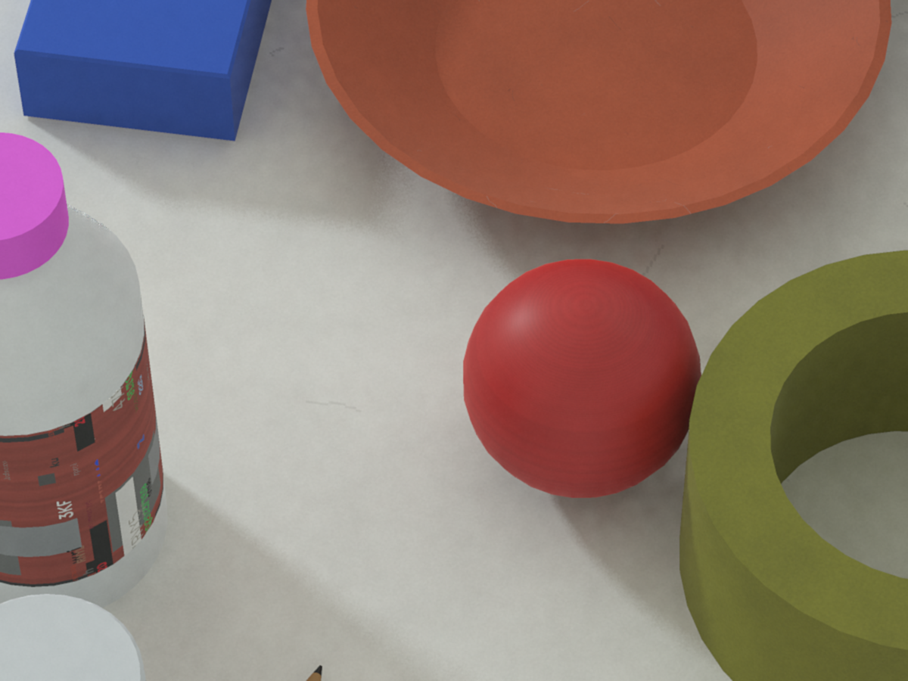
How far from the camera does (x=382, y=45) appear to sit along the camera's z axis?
90.0 cm

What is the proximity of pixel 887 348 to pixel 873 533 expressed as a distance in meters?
0.046

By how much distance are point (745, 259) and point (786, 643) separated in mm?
139

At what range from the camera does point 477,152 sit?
2.894ft

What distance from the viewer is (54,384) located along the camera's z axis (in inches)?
29.03

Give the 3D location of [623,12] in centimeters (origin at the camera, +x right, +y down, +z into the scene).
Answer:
(4.5, -8.8, 91.8)

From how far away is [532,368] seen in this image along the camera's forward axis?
0.788m

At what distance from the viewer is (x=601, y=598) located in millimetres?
809

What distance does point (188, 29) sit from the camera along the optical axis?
0.885m

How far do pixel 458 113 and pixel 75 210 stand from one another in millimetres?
170

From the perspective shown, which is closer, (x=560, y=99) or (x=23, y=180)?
(x=23, y=180)

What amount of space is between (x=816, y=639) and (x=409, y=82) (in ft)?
0.706

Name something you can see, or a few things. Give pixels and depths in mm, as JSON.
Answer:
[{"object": "ball", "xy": [581, 377], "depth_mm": 785}]

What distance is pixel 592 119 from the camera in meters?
0.895

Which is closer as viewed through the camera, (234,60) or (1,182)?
(1,182)

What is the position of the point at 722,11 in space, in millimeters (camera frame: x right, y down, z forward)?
(72, -88, 918)

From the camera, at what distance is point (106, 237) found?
754 mm

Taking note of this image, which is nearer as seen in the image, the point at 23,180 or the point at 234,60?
the point at 23,180
